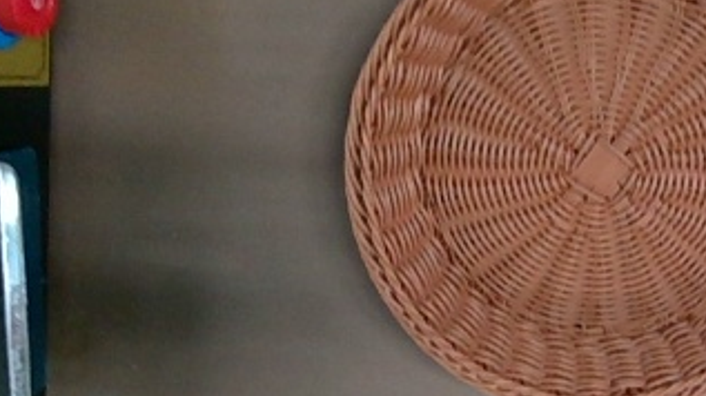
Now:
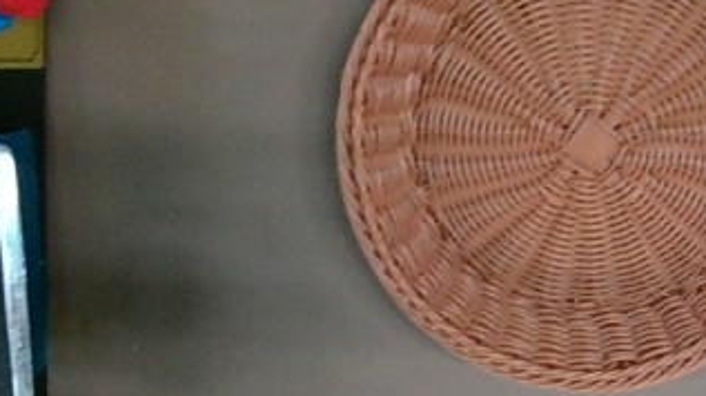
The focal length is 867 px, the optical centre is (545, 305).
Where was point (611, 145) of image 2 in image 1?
[621, 170]
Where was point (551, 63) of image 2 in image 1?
[562, 87]
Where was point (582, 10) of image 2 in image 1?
[594, 34]
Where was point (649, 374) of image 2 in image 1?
out of view
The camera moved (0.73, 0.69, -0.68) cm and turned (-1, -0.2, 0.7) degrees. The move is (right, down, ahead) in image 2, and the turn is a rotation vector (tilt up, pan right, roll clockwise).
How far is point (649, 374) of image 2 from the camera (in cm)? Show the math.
In image 1: out of view, so can't triangulate
Estimated depth ≈ 53.5 cm
